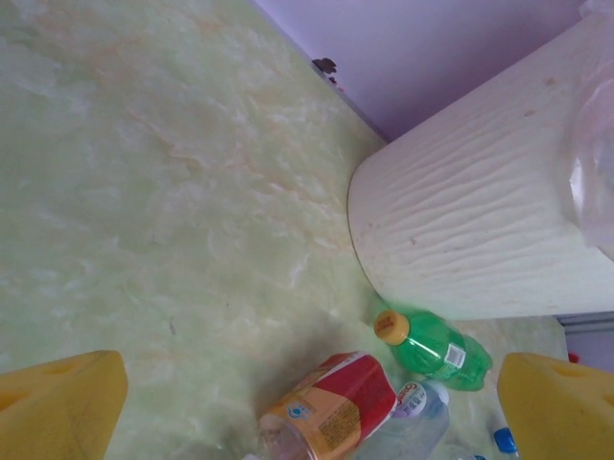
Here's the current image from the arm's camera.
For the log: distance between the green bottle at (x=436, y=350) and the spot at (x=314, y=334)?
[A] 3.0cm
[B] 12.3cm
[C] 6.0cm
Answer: [B]
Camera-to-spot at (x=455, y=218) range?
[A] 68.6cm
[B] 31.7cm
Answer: [B]
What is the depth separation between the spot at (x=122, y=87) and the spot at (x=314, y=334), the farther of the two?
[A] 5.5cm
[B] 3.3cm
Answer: [A]
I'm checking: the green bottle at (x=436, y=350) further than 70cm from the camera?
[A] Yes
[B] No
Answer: [B]
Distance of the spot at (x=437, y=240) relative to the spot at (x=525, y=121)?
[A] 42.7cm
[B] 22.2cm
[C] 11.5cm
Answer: [C]
